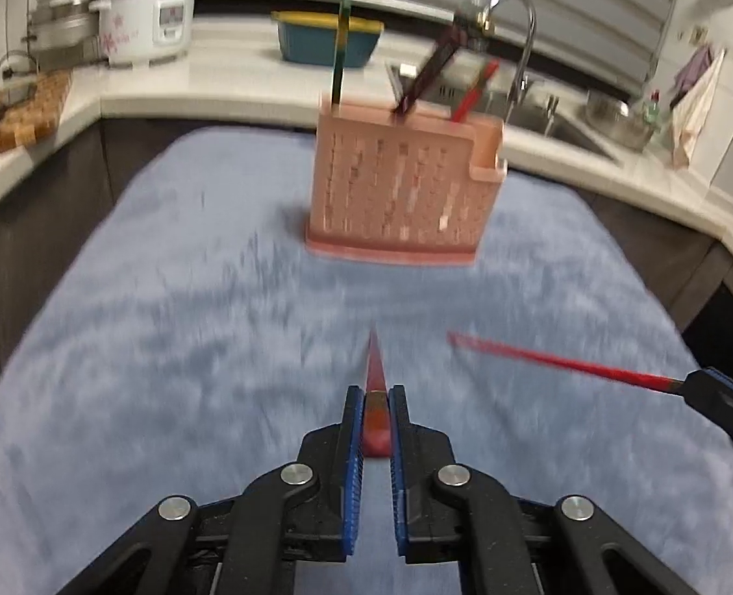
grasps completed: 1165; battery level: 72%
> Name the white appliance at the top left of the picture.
A rice cooker
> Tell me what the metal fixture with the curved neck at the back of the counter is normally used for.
It is normally used to run water into the sink for washing and rinsing.
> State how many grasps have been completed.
1165 grasps have been completed.
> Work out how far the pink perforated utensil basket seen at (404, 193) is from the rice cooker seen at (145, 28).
0.771 m
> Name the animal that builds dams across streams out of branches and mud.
The beaver builds dams out of branches and mud.
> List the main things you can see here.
Pink holder, chopsticks, blue cloth, rice cooker, blue tub, sink, faucet, gripper
